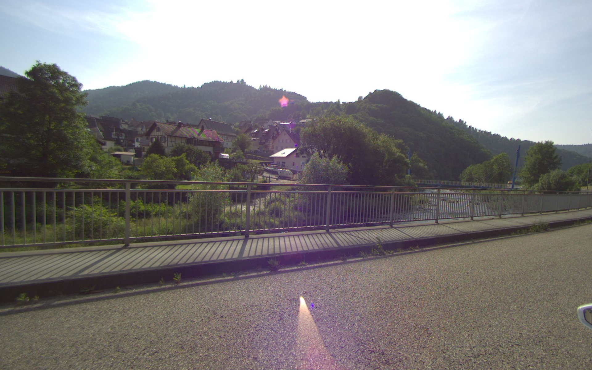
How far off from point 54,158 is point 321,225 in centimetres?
3144

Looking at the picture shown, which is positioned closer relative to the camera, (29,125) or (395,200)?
(395,200)

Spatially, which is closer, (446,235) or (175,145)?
(446,235)

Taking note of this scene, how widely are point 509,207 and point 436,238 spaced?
8567 millimetres

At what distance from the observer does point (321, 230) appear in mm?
7546

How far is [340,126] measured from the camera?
56.6 m

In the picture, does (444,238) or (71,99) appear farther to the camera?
(71,99)

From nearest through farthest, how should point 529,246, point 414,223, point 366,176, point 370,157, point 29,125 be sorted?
1. point 529,246
2. point 414,223
3. point 29,125
4. point 370,157
5. point 366,176

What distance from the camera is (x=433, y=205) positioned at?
10781mm

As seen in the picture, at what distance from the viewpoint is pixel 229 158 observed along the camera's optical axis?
224ft

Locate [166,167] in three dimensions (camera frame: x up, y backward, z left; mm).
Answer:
(2475, -39537, 17127)

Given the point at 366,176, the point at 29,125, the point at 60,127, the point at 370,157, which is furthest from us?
the point at 366,176

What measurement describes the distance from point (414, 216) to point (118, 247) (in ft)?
70.3

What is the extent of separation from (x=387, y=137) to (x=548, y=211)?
60266mm

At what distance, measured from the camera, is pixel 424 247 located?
23.4 feet

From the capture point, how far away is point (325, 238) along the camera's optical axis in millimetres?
6783

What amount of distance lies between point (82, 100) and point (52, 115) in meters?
3.24

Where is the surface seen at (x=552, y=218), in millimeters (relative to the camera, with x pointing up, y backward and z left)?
(-1281, -13095, -10943)

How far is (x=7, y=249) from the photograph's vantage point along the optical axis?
726 inches

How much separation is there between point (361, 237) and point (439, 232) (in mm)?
2780

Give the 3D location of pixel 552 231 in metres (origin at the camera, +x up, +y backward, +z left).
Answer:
(-1.45, -10.31, -8.61)

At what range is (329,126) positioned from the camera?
57.5 meters

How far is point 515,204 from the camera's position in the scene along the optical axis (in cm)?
1451
